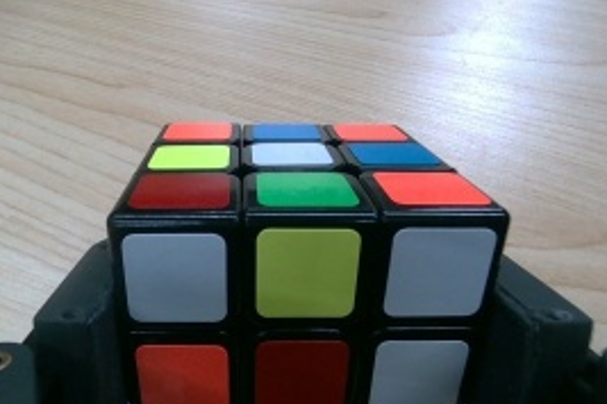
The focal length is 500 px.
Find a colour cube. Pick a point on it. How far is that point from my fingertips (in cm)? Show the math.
Where the fingertips would meet: pixel (285, 264), depth: about 11.2 cm
Colour cube: pixel (301, 314), depth: about 7.2 cm
Ahead = object depth - fingertip depth = 7.2 - 11.2 = -4.0 cm
Right of the fingertips: about -0.1 cm
Down from the fingertips: about 0.5 cm
Distance = sqrt(ahead^2 + right^2 + down^2) = sqrt((-4.0)^2 + (-0.1)^2 + 0.5^2) = 4.0 cm
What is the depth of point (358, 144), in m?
0.09
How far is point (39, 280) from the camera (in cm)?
14.8
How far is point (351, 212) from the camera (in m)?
0.07
